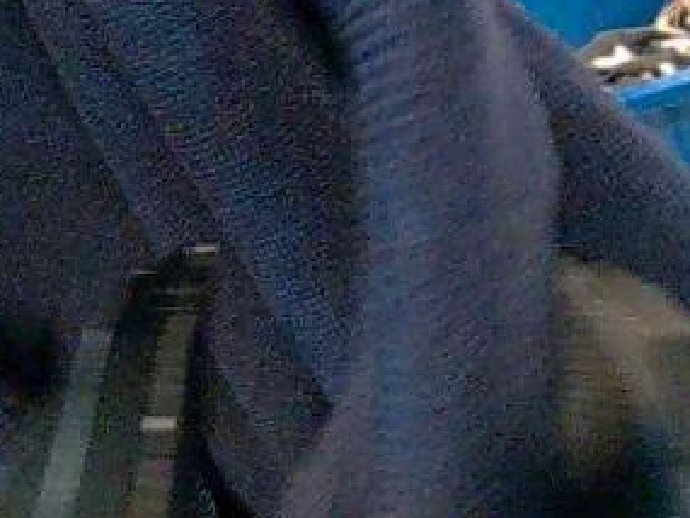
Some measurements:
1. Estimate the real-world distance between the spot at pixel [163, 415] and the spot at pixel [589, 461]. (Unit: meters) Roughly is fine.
0.03 meters
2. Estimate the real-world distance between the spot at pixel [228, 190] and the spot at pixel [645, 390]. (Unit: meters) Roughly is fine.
0.04 meters
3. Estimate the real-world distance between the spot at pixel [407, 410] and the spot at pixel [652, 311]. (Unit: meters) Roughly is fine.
0.02 meters
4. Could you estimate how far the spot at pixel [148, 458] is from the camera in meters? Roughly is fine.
0.07 meters
